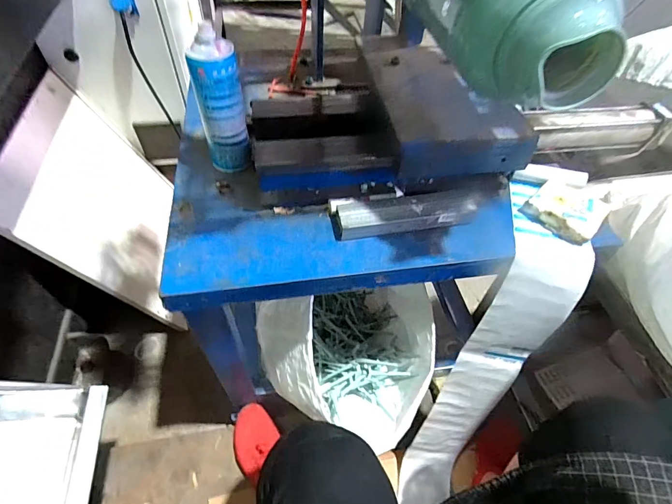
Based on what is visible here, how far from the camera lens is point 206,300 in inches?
19.27

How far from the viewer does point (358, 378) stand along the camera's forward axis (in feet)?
2.53

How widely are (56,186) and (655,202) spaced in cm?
121.5

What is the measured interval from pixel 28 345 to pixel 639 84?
1.60 m

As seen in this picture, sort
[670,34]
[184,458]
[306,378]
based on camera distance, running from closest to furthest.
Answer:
[306,378]
[184,458]
[670,34]

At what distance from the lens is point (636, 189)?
25.19 inches

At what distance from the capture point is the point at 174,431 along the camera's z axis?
99.1 centimetres

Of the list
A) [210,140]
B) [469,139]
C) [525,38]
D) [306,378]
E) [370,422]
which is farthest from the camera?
[370,422]

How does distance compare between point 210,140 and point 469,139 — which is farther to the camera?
point 210,140

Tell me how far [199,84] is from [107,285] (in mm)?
662

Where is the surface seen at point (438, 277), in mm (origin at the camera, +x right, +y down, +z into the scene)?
(144, 36, 521)

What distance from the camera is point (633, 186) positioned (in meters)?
0.66

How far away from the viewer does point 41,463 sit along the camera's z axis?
0.74 m

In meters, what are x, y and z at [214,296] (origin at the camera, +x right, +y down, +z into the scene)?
(-0.160, 0.058, 0.491)

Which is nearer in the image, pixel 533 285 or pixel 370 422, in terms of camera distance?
pixel 533 285

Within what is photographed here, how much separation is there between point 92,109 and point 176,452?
3.354 feet

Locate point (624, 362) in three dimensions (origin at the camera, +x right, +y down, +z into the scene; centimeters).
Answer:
(81.9, 31.3, 105.7)

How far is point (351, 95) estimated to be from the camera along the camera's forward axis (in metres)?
0.79

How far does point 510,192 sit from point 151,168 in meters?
1.14

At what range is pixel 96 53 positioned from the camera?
1043mm

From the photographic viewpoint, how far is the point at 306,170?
22.27 inches

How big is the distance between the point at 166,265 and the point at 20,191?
1.854 ft
